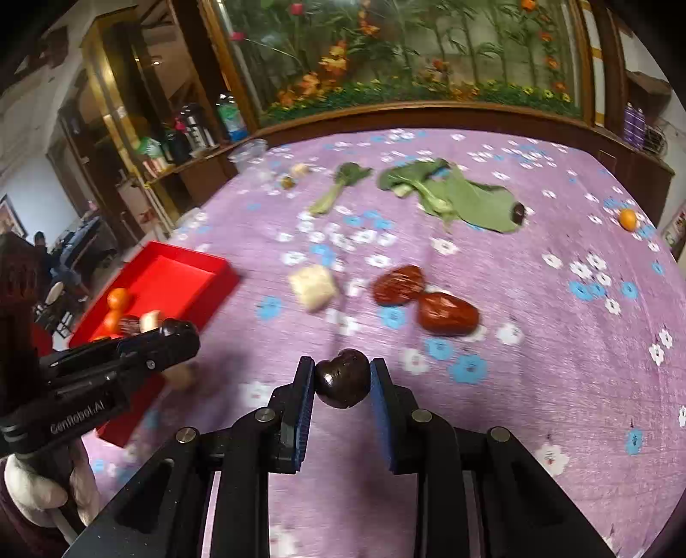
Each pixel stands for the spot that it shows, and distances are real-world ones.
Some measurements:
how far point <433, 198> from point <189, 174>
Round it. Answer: 166 cm
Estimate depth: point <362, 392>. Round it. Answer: 11 cm
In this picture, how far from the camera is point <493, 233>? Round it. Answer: 24 cm
